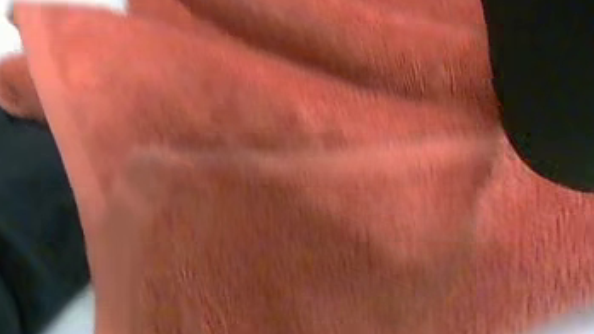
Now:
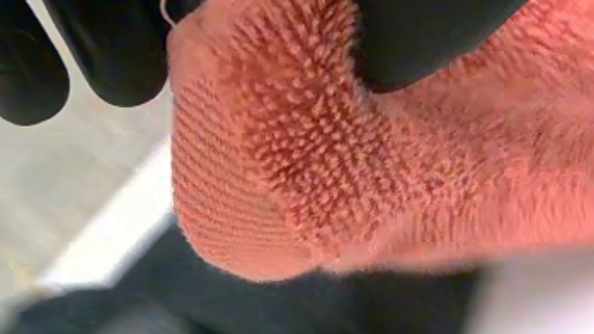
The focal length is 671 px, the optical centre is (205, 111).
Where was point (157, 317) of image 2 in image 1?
out of view
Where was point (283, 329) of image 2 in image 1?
out of view
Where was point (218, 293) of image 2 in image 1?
out of view
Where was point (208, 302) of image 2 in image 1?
out of view
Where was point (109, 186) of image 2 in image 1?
out of view
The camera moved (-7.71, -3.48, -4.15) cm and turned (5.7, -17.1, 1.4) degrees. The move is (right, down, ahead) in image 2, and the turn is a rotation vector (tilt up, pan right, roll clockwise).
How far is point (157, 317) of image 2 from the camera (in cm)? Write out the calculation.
Same point in image 1: out of view, so can't triangulate
Depth ≈ 40.3 cm
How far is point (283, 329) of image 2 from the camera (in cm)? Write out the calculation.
Same point in image 1: out of view, so can't triangulate
Depth ≈ 35.7 cm
